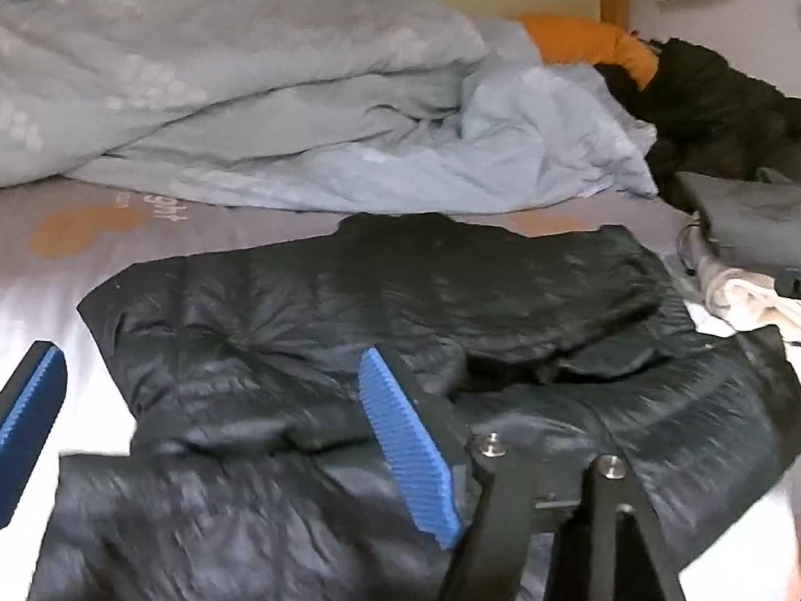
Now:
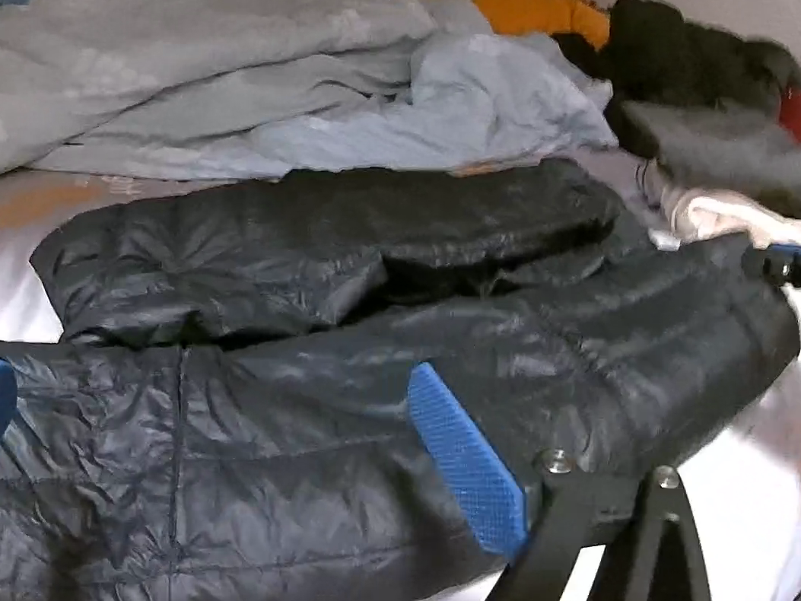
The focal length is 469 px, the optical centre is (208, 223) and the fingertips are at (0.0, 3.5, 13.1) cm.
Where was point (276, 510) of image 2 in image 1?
out of view
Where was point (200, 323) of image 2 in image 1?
[294, 439]
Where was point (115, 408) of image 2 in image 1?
[210, 534]
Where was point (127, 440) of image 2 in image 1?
[225, 568]
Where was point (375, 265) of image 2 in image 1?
[456, 365]
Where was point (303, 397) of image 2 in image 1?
[392, 517]
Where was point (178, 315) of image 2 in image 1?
[271, 431]
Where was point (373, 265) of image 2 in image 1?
[454, 364]
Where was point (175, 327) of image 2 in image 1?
[269, 445]
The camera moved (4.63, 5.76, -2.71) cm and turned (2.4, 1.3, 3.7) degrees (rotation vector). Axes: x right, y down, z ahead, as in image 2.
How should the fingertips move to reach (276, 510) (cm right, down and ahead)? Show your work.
Same point in image 1: out of view, so can't triangulate
Estimated depth ≈ 14.0 cm
Right of the camera ≈ 2.4 cm
Down from the camera ≈ 10.0 cm
From the fingertips = (right, down, depth) − fingertips = (2.4, 10.0, 14.0) − (0.0, 3.5, 13.1) = (2.4, 6.5, 0.9) cm
Would closing now pinch that exact spot? no
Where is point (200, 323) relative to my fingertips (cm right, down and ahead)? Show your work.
Same point in image 1: (294, 439)
Lens distortion: too large to triangulate
Estimated depth ≈ 22.6 cm
Right of the camera = (x − centre x) × depth ÷ focal length = (200 − 208) × 22.6 ÷ 469 = -0.4 cm
Down from the camera = (y − centre y) × depth ÷ focal length = (323 − 223) × 22.6 ÷ 469 = 4.8 cm
From the fingertips = (right, down, depth) − fingertips = (-0.4, 4.8, 22.6) − (0.0, 3.5, 13.1) = (-0.4, 1.3, 9.5) cm
Would closing now pinch that exact spot? no
